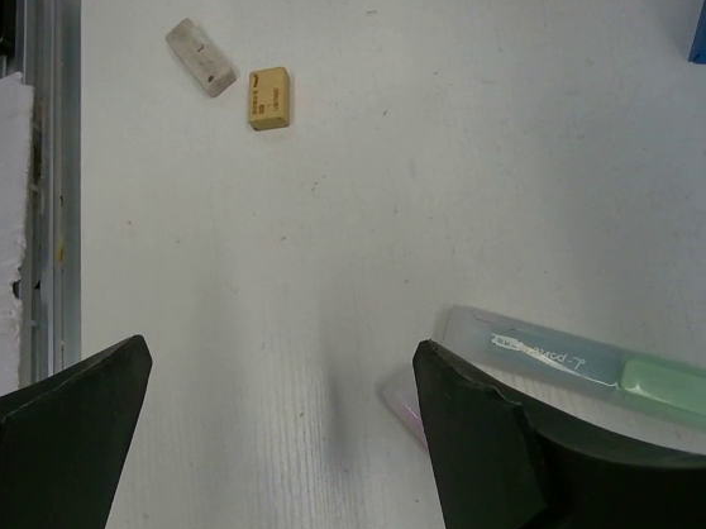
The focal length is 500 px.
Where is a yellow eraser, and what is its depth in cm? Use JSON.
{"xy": [268, 103], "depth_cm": 28.2}
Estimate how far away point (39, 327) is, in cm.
31.8
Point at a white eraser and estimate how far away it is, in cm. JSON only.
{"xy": [201, 56], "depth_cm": 30.7}
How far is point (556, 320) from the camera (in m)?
0.228
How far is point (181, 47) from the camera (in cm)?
31.3
